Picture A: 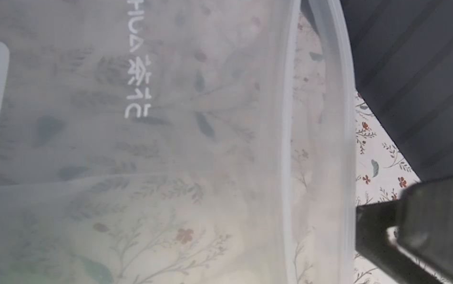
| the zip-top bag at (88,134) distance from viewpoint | 311mm. |
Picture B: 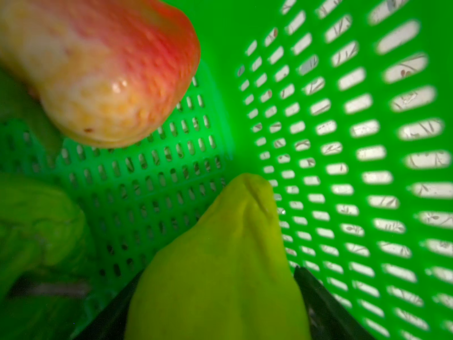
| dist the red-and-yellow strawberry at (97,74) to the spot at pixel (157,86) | 18mm. |
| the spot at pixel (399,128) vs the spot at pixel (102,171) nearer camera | The spot at pixel (399,128). |
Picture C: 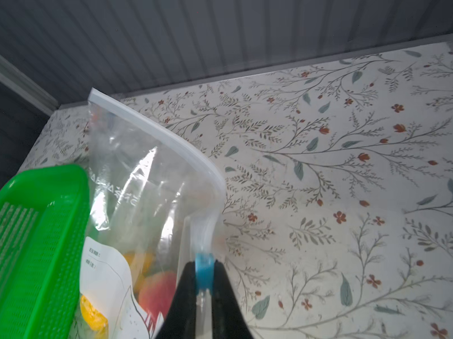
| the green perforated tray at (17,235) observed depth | 396mm. |
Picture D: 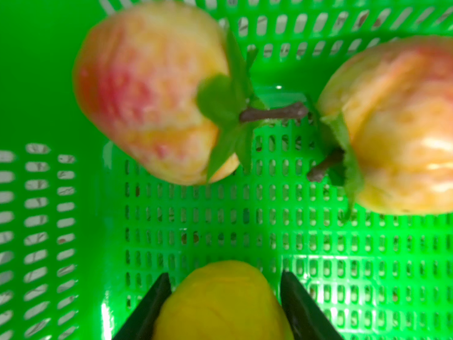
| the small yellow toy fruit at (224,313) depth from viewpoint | 68mm. |
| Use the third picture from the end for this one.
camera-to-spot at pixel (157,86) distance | 67mm. |
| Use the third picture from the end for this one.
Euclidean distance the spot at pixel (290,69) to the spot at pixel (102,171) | 99mm. |
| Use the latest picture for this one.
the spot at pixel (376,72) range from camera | 60mm. |
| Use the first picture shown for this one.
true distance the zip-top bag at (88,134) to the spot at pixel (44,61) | 73mm. |
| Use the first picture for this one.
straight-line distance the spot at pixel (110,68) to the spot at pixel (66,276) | 186mm. |
